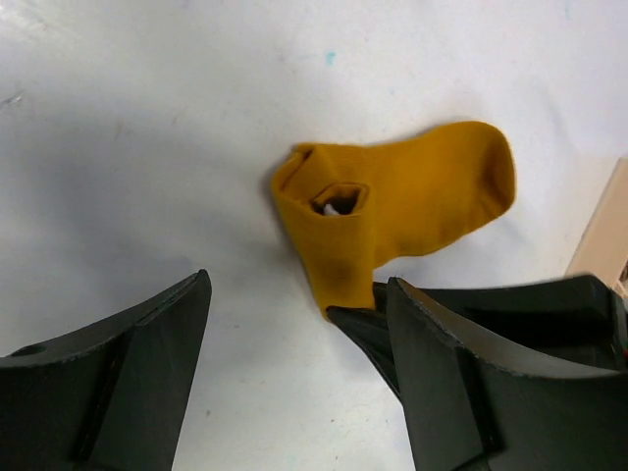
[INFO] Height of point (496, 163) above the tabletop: 2 cm
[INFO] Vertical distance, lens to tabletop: 16 cm
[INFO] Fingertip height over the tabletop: 5 cm
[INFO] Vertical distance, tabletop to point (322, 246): 3 cm
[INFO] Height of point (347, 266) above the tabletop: 3 cm
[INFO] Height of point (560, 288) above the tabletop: 10 cm
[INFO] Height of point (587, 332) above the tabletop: 12 cm
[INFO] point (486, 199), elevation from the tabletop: 2 cm
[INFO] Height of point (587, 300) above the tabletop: 12 cm
